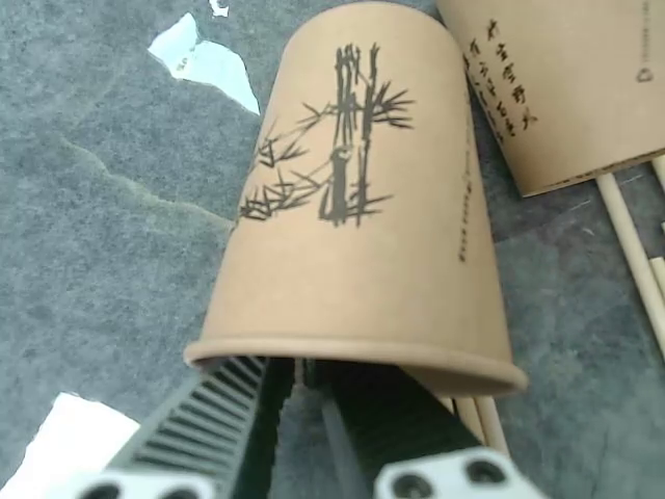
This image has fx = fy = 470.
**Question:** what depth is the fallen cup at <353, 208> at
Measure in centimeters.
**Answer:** roughly 9.2 centimeters

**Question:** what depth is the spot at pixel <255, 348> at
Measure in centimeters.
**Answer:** roughly 8.3 centimeters

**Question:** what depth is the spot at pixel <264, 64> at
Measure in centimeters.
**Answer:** roughly 16.3 centimeters

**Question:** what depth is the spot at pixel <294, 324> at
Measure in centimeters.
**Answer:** roughly 8.3 centimeters

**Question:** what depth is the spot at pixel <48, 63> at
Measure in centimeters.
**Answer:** roughly 15.6 centimeters

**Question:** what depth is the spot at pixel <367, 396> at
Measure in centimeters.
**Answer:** roughly 9.1 centimeters

